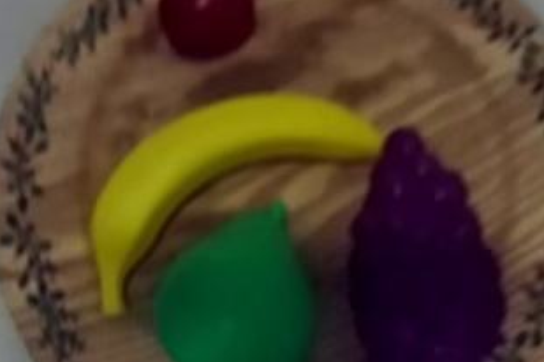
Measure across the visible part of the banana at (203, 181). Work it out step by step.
True size ≈ 12.2 cm
Endpoints: (93, 250), (331, 102)
Apparent size = √((331 - 93)² + (250 - 102)²) = 280 px
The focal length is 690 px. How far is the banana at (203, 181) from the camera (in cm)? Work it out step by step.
Distance = focal length × true size / apparent size = 690 × 12.2 / 280 = 30.1 cm
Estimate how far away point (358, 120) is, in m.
0.302
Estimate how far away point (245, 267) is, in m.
0.253
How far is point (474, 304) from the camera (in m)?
0.264
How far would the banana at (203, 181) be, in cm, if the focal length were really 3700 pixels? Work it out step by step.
Distance = focal length × true size / apparent size = 3700 × 12.2 / 280 = 161.2 cm
